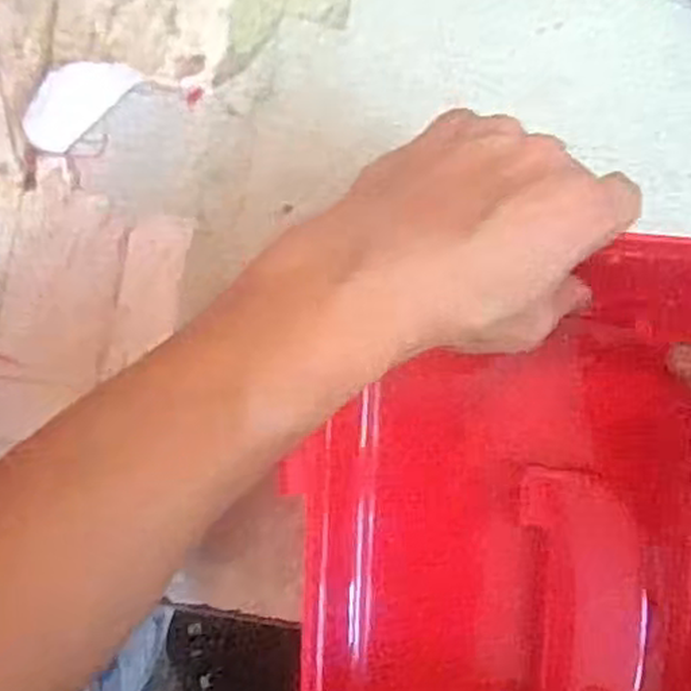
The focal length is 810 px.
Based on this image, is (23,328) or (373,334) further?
(23,328)

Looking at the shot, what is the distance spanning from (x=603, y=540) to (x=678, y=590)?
0.144ft

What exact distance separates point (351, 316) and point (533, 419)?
0.505ft

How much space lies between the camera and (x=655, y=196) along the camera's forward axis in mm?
394

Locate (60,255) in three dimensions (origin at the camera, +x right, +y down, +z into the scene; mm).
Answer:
(-125, -36, 406)

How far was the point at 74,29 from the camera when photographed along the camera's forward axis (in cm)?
41.0

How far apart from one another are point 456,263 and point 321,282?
45 mm

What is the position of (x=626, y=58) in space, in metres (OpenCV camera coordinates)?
(0.137, -0.135, 0.403)

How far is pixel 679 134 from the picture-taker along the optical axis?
39.9 cm

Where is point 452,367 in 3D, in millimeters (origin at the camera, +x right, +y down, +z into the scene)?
(52, 11, 387)

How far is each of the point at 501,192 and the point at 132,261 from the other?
0.636 ft

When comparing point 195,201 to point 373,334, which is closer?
point 373,334

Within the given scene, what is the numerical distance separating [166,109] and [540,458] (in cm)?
23.4

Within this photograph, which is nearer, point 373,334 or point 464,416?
point 373,334

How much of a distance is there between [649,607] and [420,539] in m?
0.119

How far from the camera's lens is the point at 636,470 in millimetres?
382

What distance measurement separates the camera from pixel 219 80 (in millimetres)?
409

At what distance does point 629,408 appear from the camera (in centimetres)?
38.7

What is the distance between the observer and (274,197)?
0.405 meters

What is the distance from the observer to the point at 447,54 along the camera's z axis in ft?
1.337

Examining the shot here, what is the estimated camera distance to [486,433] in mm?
389
